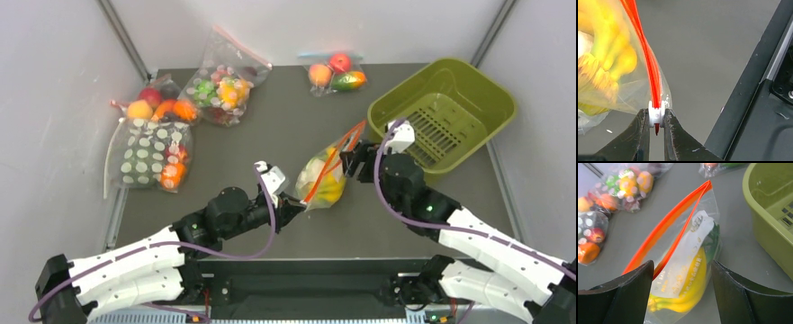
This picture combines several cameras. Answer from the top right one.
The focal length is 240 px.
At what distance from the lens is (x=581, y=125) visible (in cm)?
28.2

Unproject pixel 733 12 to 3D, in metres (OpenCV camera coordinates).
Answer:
(0.092, -0.134, 0.481)

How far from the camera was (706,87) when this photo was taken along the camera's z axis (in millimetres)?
386

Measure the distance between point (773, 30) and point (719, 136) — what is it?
259 mm

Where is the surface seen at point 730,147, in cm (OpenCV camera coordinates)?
(6.6, 10.0, 36.0)

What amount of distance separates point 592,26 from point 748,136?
269 mm

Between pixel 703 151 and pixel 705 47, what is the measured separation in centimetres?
34.5

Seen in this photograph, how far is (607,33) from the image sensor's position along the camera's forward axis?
22.4 cm

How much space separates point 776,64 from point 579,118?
34.4 cm

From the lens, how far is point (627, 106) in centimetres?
21.8

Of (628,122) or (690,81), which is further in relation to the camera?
(690,81)

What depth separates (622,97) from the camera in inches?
8.55

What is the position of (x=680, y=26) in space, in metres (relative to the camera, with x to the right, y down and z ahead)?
(-0.009, -0.096, 0.425)

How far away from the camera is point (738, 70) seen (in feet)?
1.381

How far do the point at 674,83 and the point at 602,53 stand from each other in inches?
6.60

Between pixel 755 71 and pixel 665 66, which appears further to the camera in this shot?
pixel 755 71

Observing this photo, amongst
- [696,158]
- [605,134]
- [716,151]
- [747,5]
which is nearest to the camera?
[696,158]

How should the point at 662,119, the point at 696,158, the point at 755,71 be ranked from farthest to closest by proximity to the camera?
1. the point at 755,71
2. the point at 662,119
3. the point at 696,158

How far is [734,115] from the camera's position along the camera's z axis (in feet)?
1.265

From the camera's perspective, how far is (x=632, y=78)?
0.783 feet

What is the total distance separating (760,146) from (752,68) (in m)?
0.140

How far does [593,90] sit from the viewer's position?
0.209 metres

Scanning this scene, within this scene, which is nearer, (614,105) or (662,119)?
(662,119)
